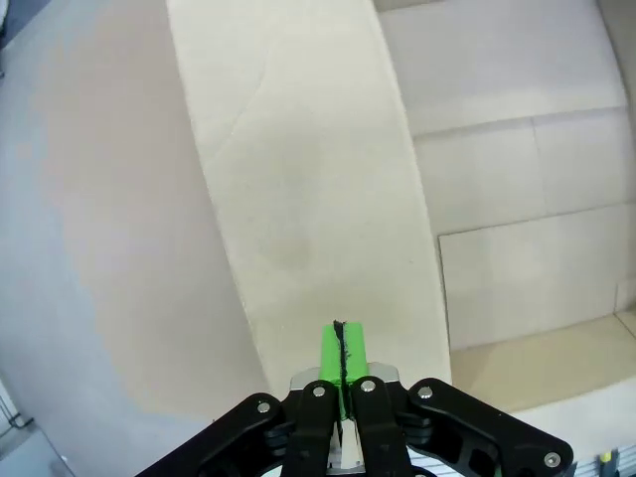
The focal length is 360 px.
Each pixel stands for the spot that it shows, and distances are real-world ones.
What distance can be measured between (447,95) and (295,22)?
0.541 ft

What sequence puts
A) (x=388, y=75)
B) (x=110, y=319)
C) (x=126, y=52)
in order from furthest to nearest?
(x=110, y=319)
(x=126, y=52)
(x=388, y=75)

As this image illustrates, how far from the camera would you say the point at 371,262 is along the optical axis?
230mm

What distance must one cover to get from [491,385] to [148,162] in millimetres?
427

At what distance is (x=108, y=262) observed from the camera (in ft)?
1.416

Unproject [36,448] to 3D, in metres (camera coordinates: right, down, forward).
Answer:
(-2.527, 1.861, 2.120)

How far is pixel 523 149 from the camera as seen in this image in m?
0.289

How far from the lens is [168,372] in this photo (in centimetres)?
45.6

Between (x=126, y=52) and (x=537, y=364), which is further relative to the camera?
(x=126, y=52)

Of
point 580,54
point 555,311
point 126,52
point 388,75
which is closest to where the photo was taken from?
point 388,75

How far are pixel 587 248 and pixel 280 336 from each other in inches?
12.23

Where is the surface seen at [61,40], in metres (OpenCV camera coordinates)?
(-0.370, -0.294, 0.365)

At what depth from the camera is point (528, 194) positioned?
0.297 m

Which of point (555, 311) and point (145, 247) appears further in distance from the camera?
point (145, 247)

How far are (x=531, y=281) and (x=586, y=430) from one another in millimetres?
165

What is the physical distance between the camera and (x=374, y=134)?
21.3cm

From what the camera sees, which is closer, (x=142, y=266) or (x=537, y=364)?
(x=537, y=364)

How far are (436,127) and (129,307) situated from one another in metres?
0.436

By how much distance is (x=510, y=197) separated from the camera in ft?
0.991

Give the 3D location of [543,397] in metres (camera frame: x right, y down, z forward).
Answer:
(0.192, 0.131, 0.241)

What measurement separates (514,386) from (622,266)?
0.609ft

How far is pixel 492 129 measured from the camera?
29.1cm

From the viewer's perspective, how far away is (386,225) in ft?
0.738
